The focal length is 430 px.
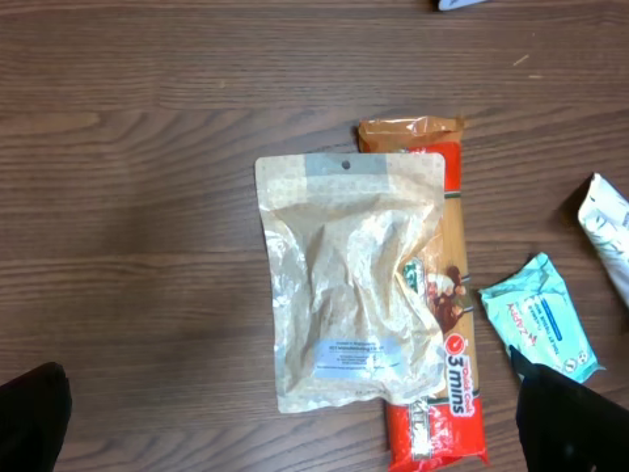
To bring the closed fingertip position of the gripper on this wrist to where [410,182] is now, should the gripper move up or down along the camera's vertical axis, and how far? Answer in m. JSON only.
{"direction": "up", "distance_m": 0.075}

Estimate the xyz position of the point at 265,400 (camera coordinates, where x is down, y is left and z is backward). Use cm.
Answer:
(15.1, 4.6, -38.7)

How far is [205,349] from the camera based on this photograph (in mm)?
375

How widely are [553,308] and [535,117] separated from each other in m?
0.185

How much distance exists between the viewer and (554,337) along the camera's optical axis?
41.1 centimetres

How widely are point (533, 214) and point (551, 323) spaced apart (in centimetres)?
10.5

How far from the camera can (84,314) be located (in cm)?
35.5

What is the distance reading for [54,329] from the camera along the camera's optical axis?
351 mm

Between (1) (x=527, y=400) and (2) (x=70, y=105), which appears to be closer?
(1) (x=527, y=400)

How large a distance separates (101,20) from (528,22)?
39.5 centimetres

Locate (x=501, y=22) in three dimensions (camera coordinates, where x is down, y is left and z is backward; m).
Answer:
(-0.204, -0.178, -0.417)

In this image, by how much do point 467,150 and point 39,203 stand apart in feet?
1.273

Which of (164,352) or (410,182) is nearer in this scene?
(410,182)

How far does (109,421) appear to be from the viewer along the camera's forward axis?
36.1 centimetres

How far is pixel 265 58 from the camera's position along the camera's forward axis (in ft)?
1.234

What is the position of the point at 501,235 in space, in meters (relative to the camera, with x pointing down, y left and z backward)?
(-0.001, -0.181, -0.424)

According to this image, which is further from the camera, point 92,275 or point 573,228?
point 573,228

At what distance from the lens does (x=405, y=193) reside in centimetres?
34.0

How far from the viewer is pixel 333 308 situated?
0.367 m

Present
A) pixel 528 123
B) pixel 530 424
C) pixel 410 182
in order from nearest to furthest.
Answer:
pixel 530 424
pixel 410 182
pixel 528 123

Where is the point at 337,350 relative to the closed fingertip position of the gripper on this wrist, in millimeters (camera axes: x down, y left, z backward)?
(64, -26, -270)

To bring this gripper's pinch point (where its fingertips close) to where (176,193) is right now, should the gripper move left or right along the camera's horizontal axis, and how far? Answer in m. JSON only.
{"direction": "left", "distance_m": 0.114}

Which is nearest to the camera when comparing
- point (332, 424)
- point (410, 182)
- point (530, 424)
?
point (530, 424)

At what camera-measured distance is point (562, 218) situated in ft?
1.432

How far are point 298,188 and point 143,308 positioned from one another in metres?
0.172

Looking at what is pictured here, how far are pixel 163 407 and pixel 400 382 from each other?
20.9 cm

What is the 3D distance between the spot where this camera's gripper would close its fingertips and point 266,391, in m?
0.313
